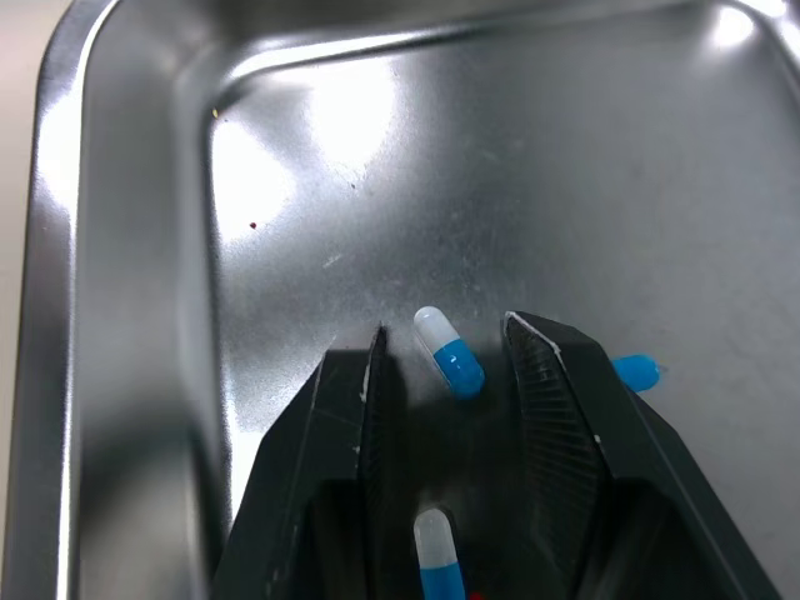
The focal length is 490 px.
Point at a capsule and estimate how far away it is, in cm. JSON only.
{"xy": [456, 363], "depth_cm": 10.1}
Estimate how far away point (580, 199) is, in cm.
11.6
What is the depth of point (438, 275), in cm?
11.0
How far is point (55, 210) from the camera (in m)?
0.09
